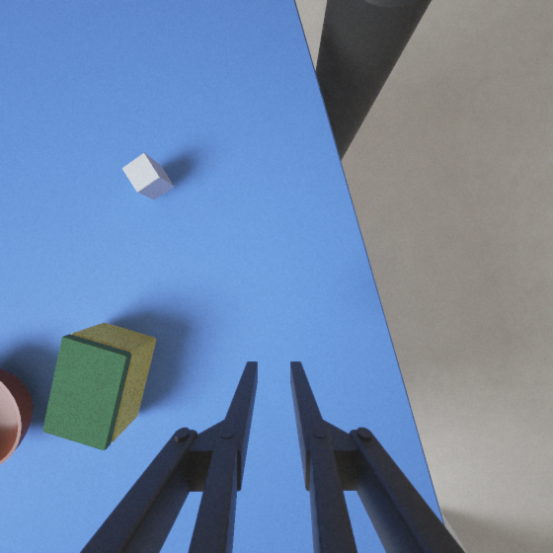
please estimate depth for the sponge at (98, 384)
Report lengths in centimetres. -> The depth is 16.7cm.
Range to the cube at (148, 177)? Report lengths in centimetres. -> Roughly 17.0cm.
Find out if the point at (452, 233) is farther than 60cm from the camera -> yes
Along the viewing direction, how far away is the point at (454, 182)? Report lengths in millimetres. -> The depth is 928mm.
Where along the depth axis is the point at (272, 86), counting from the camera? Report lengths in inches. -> Estimated at 7.2in.
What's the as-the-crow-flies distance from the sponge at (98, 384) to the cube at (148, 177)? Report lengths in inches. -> My estimate is 6.9in.
